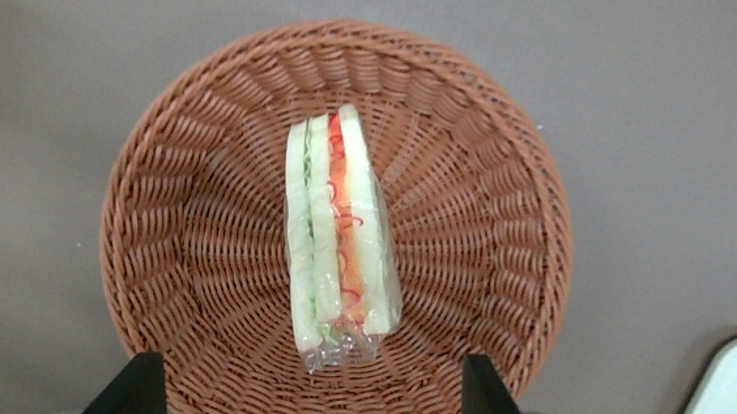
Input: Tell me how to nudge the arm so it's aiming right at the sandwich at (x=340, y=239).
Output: Right: 0.5 cm, then up: 1.5 cm
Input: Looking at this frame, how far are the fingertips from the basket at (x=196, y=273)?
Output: ~22.1 cm
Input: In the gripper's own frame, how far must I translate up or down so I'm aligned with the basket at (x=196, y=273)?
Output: Down: 3.2 cm
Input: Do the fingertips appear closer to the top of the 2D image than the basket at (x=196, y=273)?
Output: No
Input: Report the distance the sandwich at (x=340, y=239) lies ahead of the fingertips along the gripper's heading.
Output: ~10.3 cm
